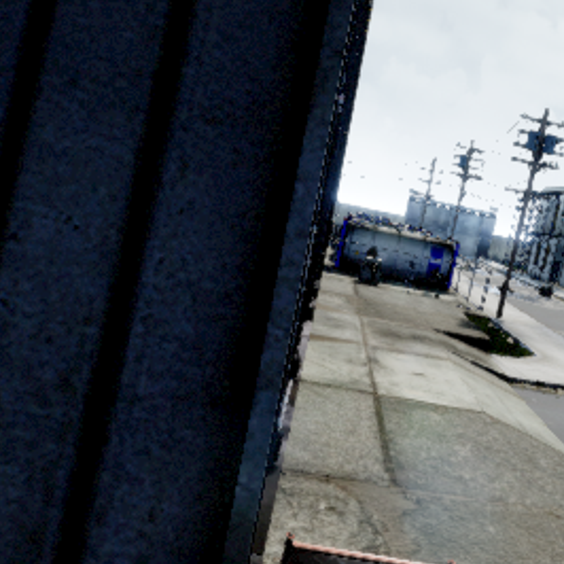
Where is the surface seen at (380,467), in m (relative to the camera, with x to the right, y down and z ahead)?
(1.42, 2.63, 9.29)

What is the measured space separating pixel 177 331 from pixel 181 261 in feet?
0.75

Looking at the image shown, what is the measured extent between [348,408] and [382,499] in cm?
358

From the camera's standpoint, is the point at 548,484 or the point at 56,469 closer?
the point at 56,469

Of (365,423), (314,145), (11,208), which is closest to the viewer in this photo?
(314,145)

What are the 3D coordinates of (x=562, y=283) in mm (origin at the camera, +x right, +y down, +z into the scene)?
(28059, 190, 63701)

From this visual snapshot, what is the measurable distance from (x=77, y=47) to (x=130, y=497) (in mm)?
1452

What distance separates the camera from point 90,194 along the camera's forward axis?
2.34m

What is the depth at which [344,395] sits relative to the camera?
12.6 meters

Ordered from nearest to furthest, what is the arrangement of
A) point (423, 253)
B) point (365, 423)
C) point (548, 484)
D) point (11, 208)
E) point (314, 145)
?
point (314, 145) < point (11, 208) < point (548, 484) < point (365, 423) < point (423, 253)

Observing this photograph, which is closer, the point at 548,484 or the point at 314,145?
the point at 314,145

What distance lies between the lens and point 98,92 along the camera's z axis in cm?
238

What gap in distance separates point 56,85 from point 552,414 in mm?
16224

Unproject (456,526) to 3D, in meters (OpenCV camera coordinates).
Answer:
(2.12, 2.97, 7.76)

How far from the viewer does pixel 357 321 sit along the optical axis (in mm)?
20653

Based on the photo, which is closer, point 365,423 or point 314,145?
point 314,145

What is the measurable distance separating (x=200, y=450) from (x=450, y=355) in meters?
16.8

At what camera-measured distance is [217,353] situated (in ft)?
7.45

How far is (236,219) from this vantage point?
232 centimetres

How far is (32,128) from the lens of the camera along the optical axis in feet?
7.79

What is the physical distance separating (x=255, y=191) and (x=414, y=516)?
6.62 metres

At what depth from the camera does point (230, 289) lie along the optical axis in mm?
2291

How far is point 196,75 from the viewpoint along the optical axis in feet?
7.78
